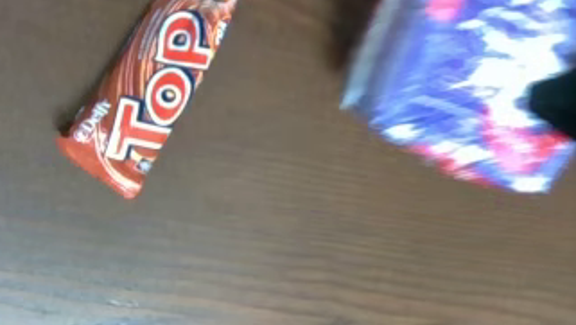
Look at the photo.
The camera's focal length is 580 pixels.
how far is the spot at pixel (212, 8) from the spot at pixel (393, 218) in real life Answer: 17.8cm.
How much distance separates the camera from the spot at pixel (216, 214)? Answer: 35.8cm.
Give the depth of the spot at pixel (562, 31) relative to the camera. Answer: 30.6cm.
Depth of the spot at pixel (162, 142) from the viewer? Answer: 32.9cm.
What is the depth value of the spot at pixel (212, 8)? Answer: 33.5cm.
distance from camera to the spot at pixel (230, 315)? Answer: 36.1cm.
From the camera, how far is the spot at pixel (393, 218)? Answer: 39.6cm.
